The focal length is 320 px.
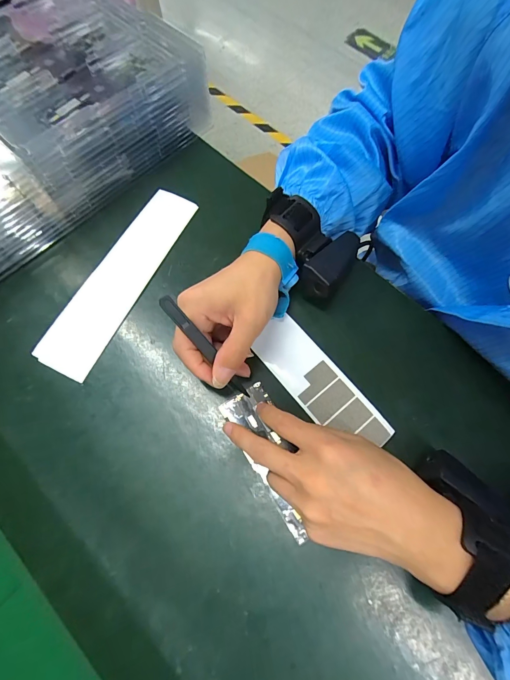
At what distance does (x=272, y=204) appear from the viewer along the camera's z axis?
28.3cm

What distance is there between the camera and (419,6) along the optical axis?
0.755ft

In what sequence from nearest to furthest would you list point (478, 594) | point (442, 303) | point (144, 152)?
1. point (478, 594)
2. point (442, 303)
3. point (144, 152)

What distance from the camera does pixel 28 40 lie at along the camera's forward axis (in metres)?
0.343

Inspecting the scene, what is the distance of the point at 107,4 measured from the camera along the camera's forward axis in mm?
359

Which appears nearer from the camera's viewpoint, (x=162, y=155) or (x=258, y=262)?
(x=258, y=262)

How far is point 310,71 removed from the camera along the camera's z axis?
1513 millimetres

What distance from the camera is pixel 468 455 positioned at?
0.265 meters

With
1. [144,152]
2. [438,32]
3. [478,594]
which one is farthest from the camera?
[144,152]

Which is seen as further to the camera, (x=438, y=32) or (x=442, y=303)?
(x=442, y=303)

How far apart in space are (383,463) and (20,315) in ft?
1.139

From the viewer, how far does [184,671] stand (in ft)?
0.723

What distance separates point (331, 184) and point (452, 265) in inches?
5.47

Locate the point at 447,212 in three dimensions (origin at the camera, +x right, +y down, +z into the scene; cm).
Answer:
(16.4, -10.8, 27.0)

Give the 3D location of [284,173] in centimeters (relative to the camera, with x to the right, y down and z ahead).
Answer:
(2.8, -16.2, 30.9)

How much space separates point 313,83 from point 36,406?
1.797m

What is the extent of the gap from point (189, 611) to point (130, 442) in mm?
132

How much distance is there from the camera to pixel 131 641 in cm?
22.3

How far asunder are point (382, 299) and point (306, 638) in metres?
0.286

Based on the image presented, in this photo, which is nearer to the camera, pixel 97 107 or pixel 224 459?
pixel 224 459

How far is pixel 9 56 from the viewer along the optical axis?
332 mm

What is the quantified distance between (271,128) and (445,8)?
1.339 metres

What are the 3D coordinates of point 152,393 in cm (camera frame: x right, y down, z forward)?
(-9.3, 4.8, 28.6)
